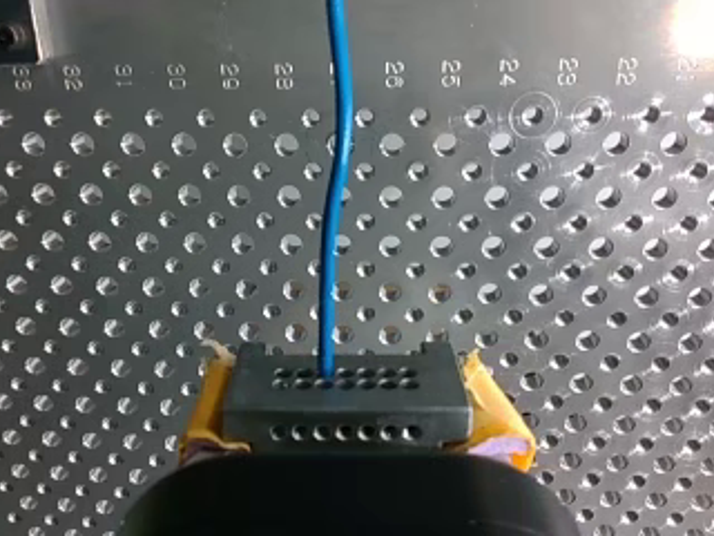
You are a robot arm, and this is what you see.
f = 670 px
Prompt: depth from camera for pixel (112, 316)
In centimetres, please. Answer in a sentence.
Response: In this image, the depth of pixel (112, 316) is roughly 28.8cm.

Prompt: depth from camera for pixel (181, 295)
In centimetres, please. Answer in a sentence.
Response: In this image, the depth of pixel (181, 295) is roughly 28.2cm.

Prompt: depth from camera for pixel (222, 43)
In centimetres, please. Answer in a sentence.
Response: In this image, the depth of pixel (222, 43) is roughly 24.3cm.

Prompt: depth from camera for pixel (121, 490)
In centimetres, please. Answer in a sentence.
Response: In this image, the depth of pixel (121, 490) is roughly 32.8cm.

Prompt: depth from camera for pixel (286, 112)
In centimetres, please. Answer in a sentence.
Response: In this image, the depth of pixel (286, 112) is roughly 25.1cm.

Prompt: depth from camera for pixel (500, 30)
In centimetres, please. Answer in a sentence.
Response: In this image, the depth of pixel (500, 30) is roughly 23.6cm.

